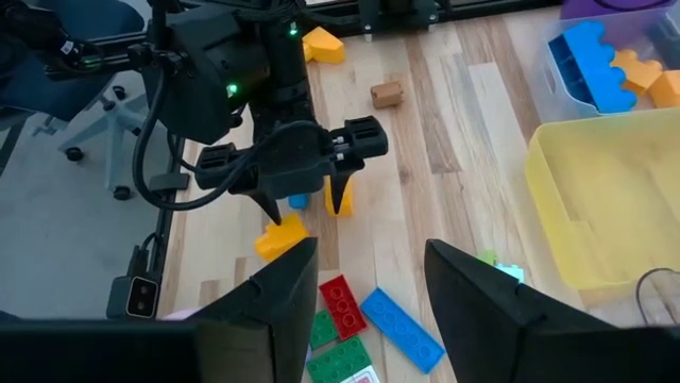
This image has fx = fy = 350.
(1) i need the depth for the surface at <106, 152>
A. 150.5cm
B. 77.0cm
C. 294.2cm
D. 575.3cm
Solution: A. 150.5cm
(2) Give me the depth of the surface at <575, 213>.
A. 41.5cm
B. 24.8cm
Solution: A. 41.5cm
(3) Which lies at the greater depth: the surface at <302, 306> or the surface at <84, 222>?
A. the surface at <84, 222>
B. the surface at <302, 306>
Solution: A. the surface at <84, 222>
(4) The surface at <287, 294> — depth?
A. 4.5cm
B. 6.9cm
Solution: B. 6.9cm
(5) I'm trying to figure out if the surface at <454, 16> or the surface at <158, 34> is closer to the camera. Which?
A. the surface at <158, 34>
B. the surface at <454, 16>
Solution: A. the surface at <158, 34>
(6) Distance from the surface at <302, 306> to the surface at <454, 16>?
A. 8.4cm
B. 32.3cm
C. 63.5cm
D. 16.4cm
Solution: C. 63.5cm
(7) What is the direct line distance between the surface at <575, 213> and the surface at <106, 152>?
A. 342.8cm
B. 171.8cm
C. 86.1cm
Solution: B. 171.8cm
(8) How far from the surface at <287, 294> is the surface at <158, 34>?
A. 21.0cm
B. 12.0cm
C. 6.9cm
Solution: A. 21.0cm
